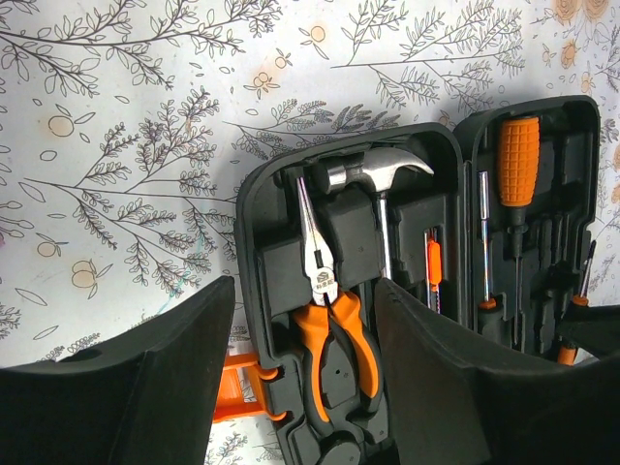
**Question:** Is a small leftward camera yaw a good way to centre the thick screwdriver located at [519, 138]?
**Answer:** No

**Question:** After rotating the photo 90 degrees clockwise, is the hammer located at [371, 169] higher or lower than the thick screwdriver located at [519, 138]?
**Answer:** Higher

